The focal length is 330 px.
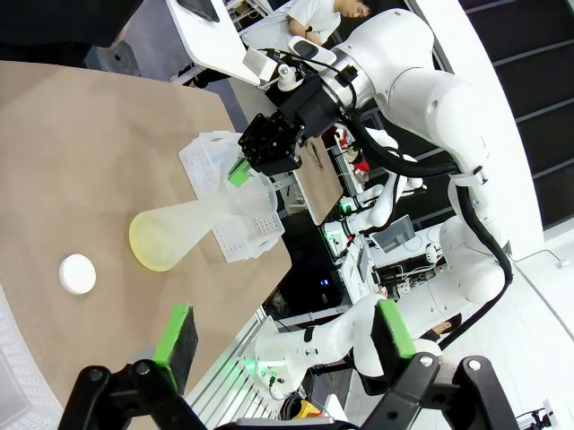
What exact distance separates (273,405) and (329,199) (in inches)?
62.71

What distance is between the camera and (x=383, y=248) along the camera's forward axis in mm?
2908

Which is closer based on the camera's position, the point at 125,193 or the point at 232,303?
the point at 125,193

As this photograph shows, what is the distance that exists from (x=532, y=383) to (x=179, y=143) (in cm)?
307.7

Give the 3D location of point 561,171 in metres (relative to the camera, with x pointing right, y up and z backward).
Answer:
(4.011, 0.714, -3.458)

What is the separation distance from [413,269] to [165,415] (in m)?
4.514

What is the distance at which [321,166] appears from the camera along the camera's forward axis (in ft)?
7.907

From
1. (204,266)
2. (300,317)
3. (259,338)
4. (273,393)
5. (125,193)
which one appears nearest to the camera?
(125,193)

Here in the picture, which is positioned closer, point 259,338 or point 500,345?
point 259,338

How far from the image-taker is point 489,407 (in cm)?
7.0

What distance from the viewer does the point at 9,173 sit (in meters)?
0.303

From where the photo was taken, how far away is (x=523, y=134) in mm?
3515

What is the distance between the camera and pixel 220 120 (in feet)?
3.005

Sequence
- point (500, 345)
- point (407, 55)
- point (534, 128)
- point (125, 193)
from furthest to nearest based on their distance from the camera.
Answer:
point (534, 128), point (500, 345), point (125, 193), point (407, 55)

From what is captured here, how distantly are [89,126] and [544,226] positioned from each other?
17.690 ft

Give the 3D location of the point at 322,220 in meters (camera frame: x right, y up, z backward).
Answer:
(0.221, -0.001, -1.955)

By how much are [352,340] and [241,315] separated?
32.2cm

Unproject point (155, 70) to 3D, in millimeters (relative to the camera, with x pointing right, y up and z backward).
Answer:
(-1000, 1155, -2176)

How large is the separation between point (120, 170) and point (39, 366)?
346mm

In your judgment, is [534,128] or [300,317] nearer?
[300,317]

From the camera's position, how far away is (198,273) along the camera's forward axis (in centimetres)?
60.2

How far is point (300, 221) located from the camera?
210.9 cm

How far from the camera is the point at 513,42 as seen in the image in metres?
3.120
